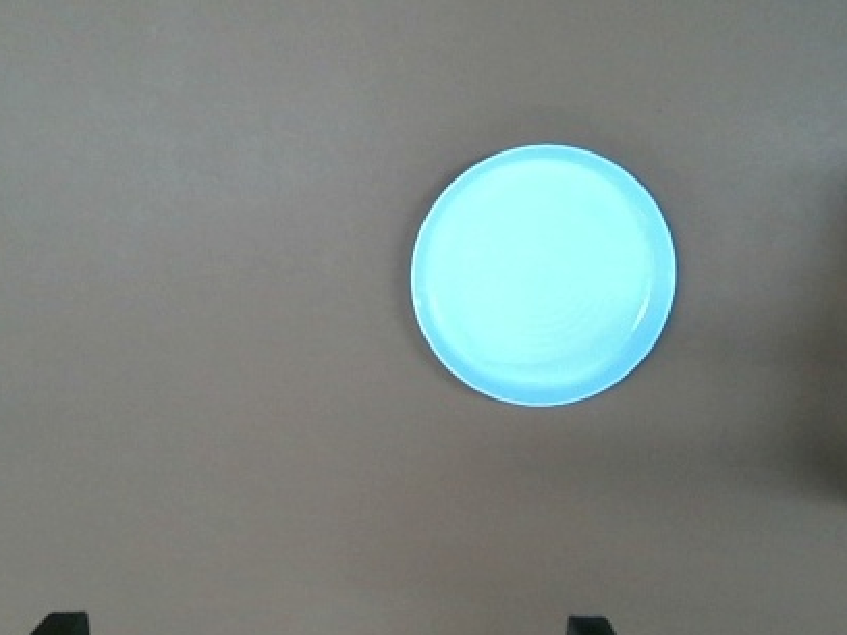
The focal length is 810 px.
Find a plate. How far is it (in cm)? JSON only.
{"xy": [544, 256], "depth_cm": 58.2}
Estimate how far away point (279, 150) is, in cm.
59.4
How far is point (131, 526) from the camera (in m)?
0.654
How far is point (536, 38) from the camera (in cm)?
56.4
